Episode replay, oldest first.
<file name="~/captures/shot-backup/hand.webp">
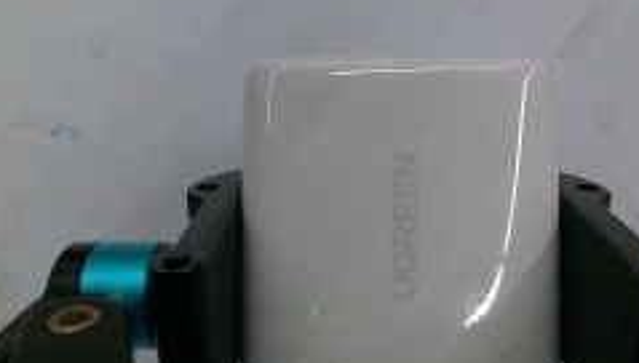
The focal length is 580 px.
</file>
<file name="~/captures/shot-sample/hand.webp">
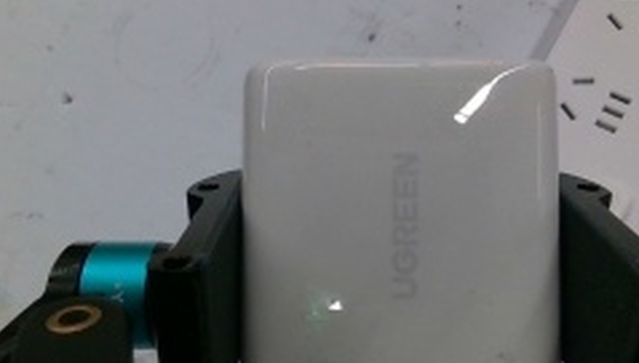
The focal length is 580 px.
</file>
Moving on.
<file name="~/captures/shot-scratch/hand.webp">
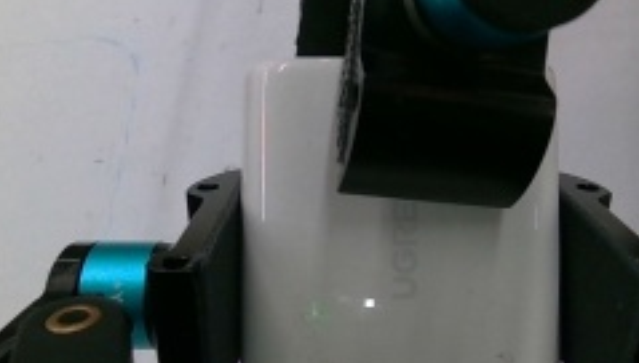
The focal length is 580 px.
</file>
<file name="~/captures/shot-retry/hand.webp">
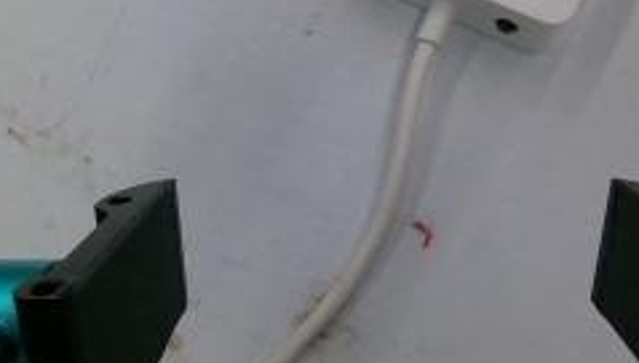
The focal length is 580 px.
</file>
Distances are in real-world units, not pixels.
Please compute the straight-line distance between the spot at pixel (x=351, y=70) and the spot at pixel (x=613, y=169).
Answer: It comes to 10.9 cm.
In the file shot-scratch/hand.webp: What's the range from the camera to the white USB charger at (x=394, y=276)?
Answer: Around 7.9 cm.
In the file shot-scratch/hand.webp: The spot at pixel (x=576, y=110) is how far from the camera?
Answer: Approximately 25.3 cm.
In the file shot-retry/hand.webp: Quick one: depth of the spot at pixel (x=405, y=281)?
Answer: The depth is 22.4 cm.
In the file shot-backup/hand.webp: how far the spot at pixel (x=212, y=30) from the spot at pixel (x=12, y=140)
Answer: It's about 5.5 cm.
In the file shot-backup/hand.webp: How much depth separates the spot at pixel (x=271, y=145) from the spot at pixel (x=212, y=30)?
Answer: By about 5.7 cm.
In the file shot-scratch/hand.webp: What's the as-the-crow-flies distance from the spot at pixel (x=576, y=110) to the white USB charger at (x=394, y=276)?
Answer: About 20.7 cm.
